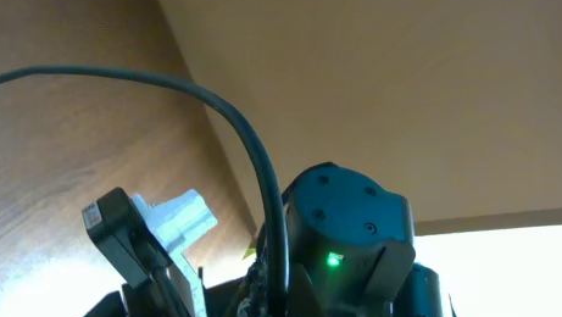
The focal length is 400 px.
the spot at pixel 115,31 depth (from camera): 0.699 metres
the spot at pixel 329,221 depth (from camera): 0.196 metres
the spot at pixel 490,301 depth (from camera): 2.542 metres
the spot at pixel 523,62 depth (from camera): 0.692 metres
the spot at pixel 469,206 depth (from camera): 0.848 metres
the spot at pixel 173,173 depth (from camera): 0.771 metres
